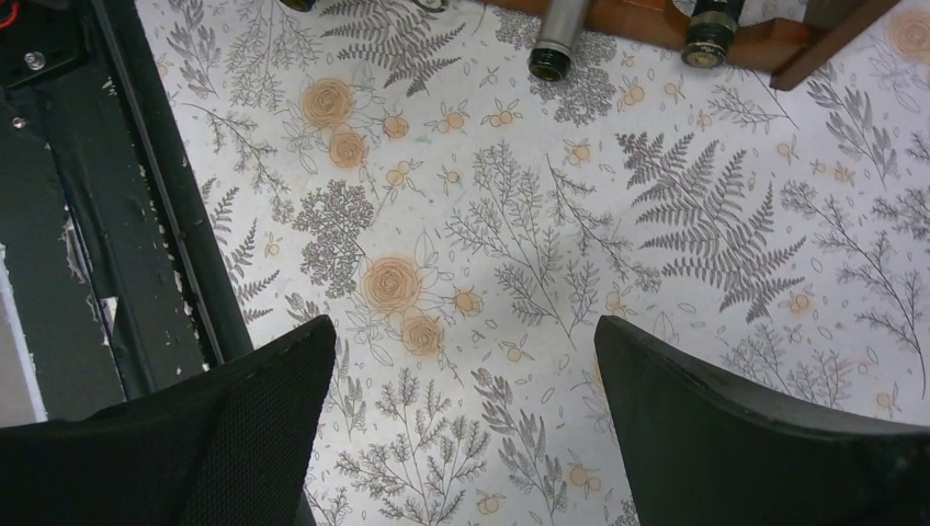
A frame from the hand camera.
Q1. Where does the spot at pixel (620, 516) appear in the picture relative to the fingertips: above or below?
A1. below

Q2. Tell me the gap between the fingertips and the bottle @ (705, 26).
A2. approx. 27.4 cm

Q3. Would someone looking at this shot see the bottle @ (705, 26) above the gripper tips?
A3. yes

